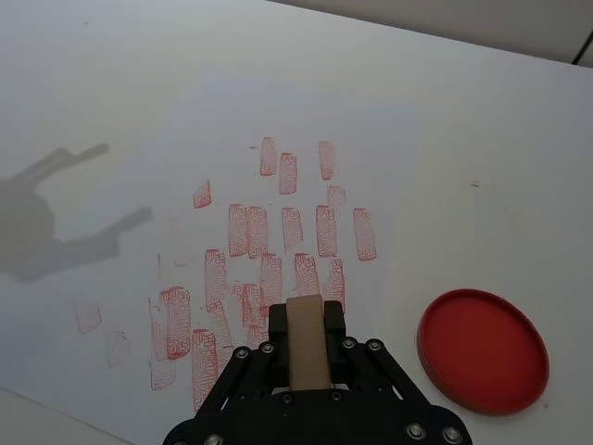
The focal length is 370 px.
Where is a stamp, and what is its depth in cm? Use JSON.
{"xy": [306, 356], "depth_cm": 15.0}
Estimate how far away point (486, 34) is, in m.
0.393
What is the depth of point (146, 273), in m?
0.236
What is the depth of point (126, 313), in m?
0.224
